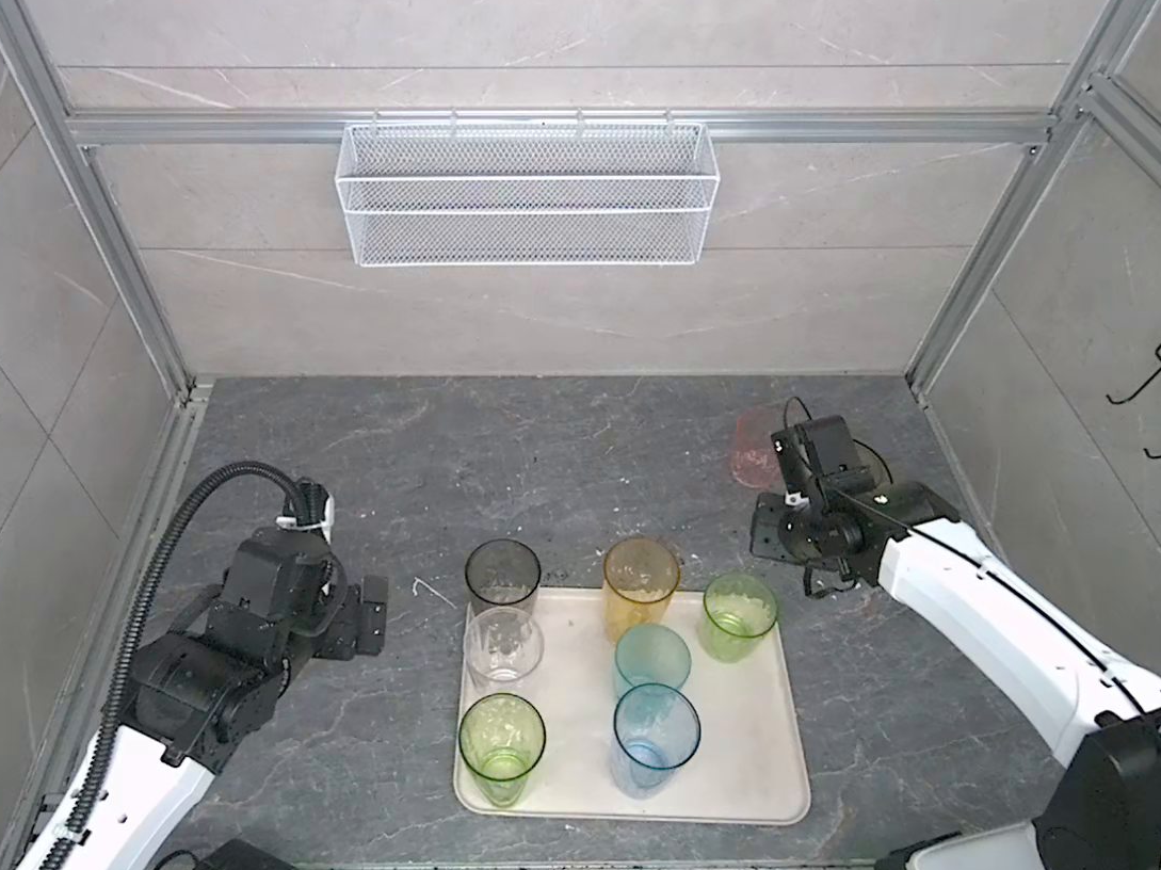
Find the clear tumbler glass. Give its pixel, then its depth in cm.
(503, 644), 86.9 cm
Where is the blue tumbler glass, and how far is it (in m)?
(651, 739), 0.857 m
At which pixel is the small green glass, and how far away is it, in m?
(739, 608), 0.953 m
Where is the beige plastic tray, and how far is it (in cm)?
(630, 729), 74.4 cm
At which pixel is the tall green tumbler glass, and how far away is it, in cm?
(501, 747), 84.6 cm
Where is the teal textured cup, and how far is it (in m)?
(647, 654), 0.878 m
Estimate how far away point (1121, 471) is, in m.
0.89
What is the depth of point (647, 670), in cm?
90.1
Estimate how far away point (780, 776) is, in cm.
84.8
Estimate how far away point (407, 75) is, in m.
0.90
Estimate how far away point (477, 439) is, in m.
1.16
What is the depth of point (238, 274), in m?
1.12
